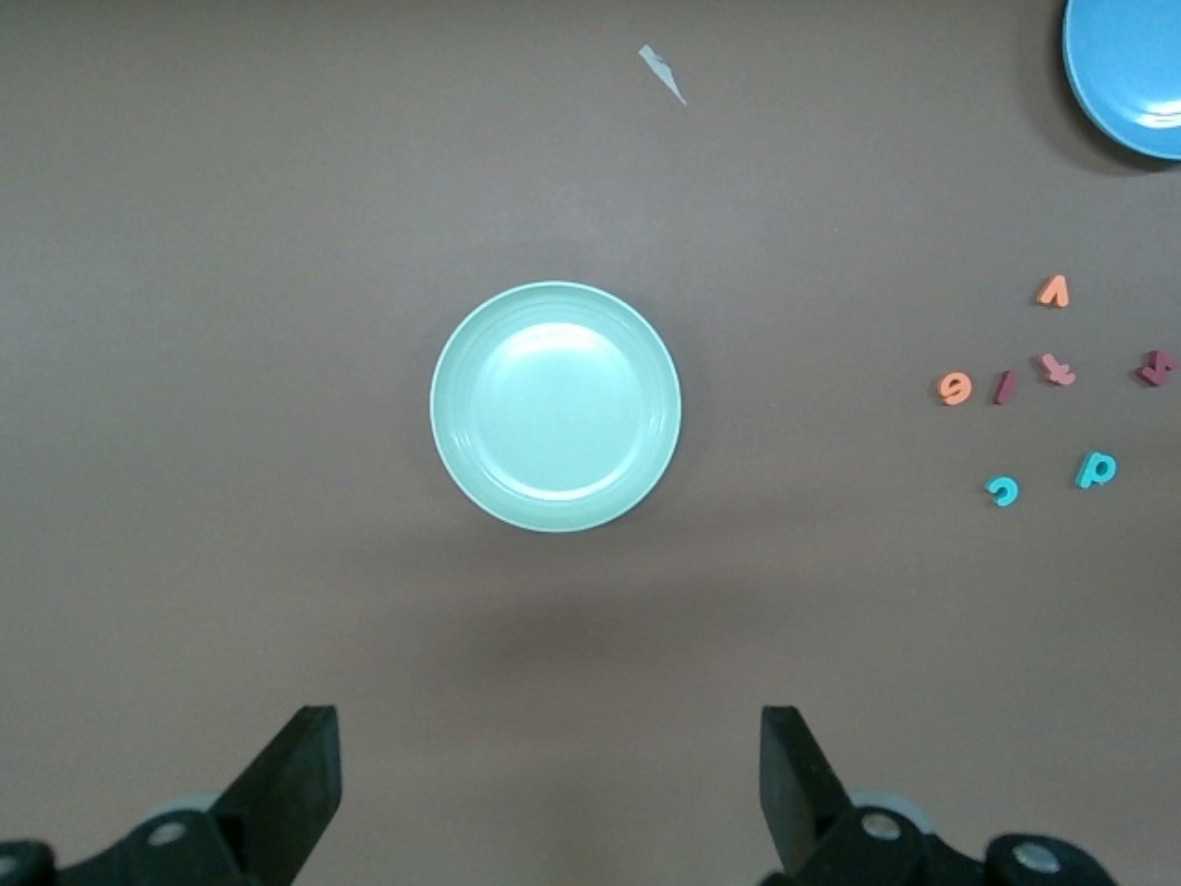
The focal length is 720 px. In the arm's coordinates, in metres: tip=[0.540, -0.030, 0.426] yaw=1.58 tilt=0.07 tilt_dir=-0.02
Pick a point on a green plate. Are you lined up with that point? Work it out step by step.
Green plate: at (556, 392)
Going straight down, the gripper lands at: (585, 446)
Offset right in the picture ~ -0.023 m
Offset up in the picture ~ 0.044 m
Picture right, in the arm's axes = (cos(yaw), sin(yaw)) = (cos(1.58), sin(1.58)) = (-0.009, 1.000)
Picture up, in the arm's axes = (-sin(yaw), cos(yaw)) = (-1.000, -0.009)
Move = offset right * picture right + offset up * picture up = -0.023 * (-0.009, 1.000) + 0.044 * (-1.000, -0.009) = (-0.044, -0.023) m
Goal = tip + move = (0.540, -0.030) + (-0.044, -0.023) = (0.496, -0.053) m
Distance to move = sqrt((-0.044)**2 + (-0.023)**2) = 0.050 m
Lined up (within 0.02 m)? 0.050 >= 0.02, so no
